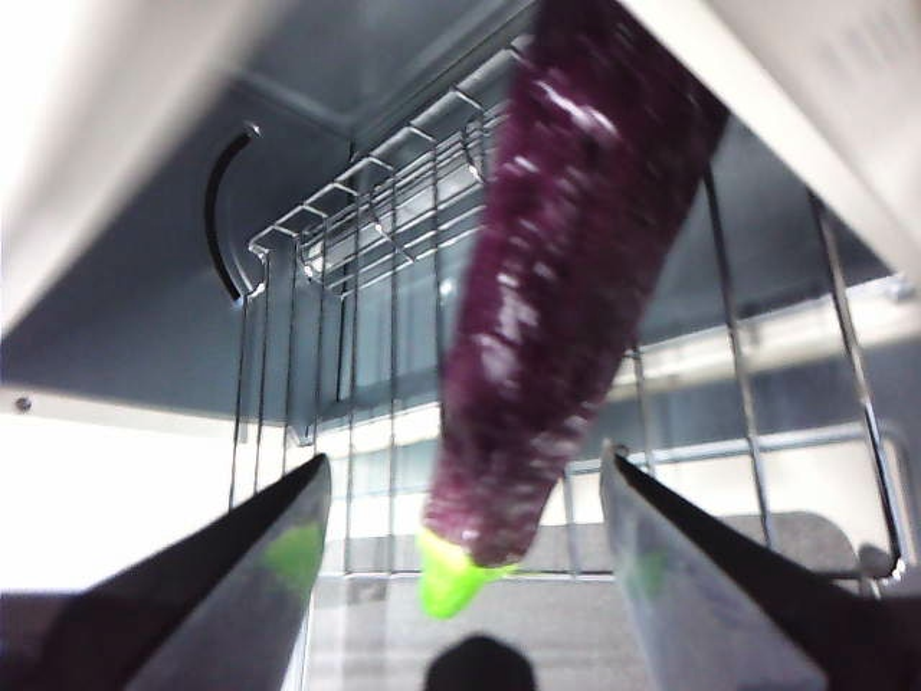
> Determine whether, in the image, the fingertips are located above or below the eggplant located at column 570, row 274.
below
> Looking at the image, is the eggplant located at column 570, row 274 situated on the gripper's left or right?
right
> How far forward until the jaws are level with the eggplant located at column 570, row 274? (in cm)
1.2
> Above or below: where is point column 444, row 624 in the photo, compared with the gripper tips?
below
